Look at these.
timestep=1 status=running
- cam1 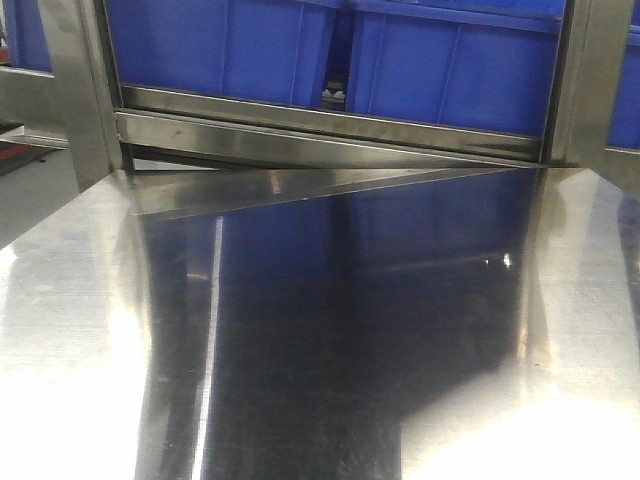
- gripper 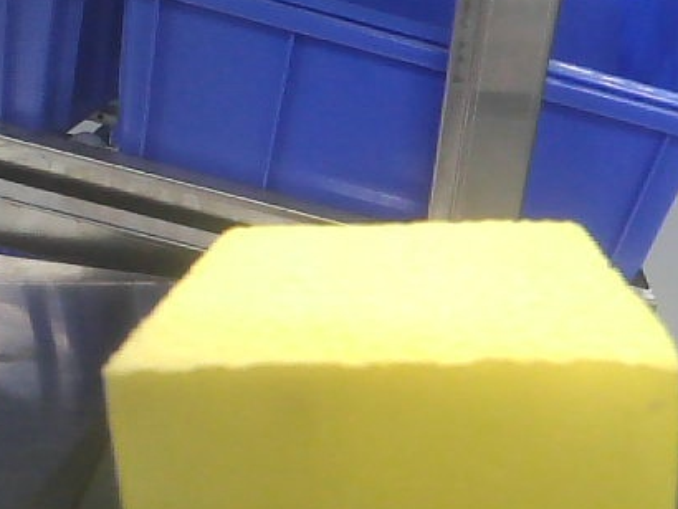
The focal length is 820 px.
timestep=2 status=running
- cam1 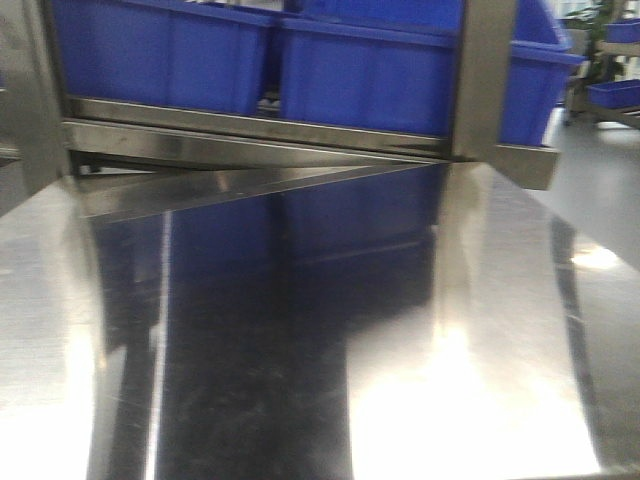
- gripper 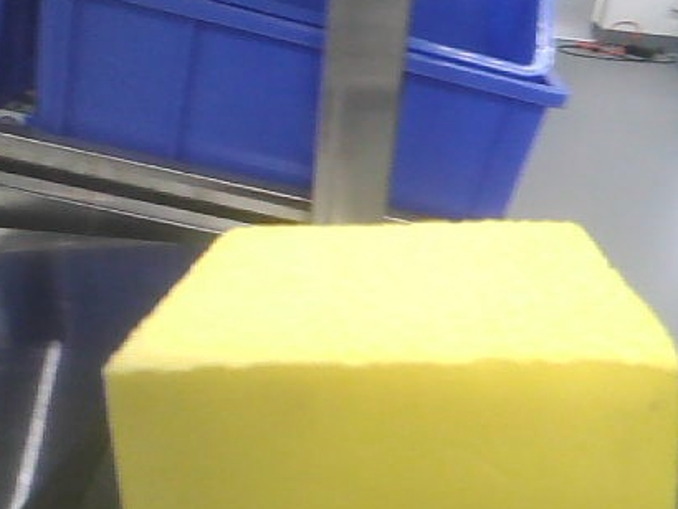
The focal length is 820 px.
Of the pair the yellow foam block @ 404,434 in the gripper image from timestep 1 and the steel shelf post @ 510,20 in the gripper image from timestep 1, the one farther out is the steel shelf post.
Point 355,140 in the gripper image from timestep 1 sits 62 cm from the camera.
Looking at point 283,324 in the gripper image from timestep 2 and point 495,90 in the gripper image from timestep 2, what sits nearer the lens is point 283,324 in the gripper image from timestep 2.
